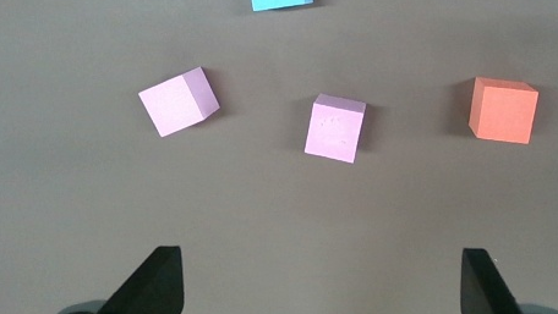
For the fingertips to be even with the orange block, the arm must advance 37 cm.
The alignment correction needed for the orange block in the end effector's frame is 18 cm to the right and 2 cm up.
